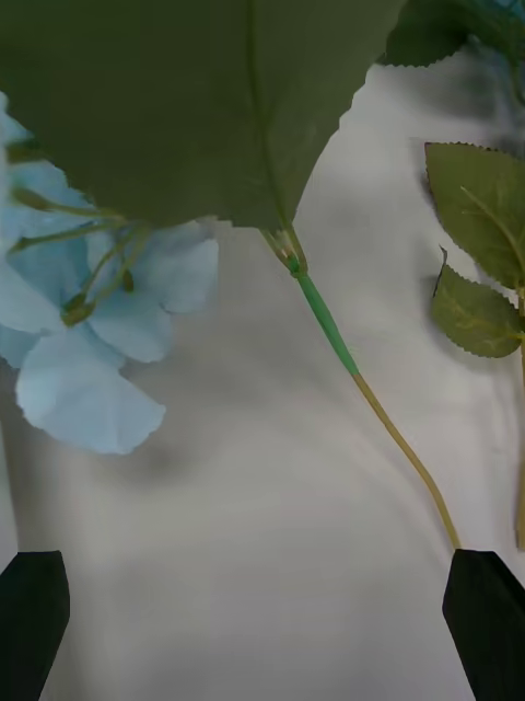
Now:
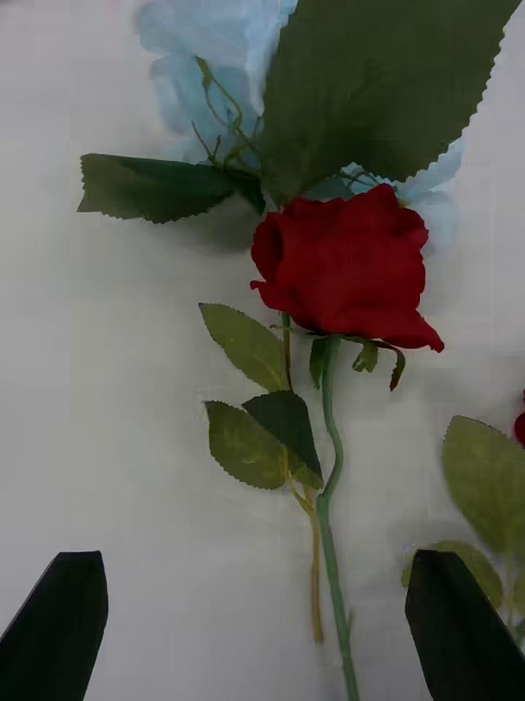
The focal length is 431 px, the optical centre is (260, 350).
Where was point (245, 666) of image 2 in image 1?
[441, 559]
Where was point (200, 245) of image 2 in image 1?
[418, 99]
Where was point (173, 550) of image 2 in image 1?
[376, 421]
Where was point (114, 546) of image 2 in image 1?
[313, 406]
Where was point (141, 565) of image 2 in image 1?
[341, 433]
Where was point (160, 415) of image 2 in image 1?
[370, 269]
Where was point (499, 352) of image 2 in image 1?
out of view
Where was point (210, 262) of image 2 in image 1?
[427, 119]
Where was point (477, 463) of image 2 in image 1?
out of view
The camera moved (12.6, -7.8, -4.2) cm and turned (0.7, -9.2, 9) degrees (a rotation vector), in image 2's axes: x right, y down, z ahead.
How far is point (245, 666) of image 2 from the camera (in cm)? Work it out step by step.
Match in image 1: (441, 559)
Lens distortion: small
With the camera's turn undone = (441, 559) rotated by (-0.7, 9.2, -9) degrees = (566, 546)
Parallax in x = 566 - 245 = 321 px
Pixels from centre = 566 - 260 = 306 px
Depth = (focal length × move right - pixels from centre × move ahead) / parallax = (431 × 12.6 - 306 × (-4.2)) / 321 = (5430.6 - (-1285.2)) / 321 = 6715.8 / 321 = 20.9 cm
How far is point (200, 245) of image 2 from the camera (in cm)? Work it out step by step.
Match in image 1: (418, 99)
Lens distortion: small
With the camera's turn undone = (418, 99) rotated by (-0.7, 9.2, -9) degrees = (455, 61)
Parallax in x = 455 - 200 = 255 px
Pixels from centre = 455 - 260 = 195 px
Depth = (focal length × move right - pixels from centre × move ahead) / parallax = (431 × 12.6 - 195 × (-4.2)) / 255 = (5430.6 - (-819)) / 255 = 6249.6 / 255 = 24.5 cm
